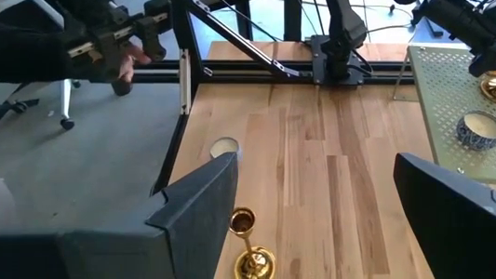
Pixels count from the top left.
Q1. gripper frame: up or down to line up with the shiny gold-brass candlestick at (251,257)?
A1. down

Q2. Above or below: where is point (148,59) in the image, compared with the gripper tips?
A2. above

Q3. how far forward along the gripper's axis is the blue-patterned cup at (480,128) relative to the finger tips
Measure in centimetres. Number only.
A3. 32.6

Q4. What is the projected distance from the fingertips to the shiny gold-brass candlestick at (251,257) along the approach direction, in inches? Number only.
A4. 11.0

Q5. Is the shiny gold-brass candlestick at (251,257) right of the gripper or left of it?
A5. left

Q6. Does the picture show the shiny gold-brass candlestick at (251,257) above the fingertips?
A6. no

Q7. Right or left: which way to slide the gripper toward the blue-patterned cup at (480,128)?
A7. right

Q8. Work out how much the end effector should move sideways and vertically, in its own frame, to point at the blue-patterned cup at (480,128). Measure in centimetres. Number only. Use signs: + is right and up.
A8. [27.5, -12.9]

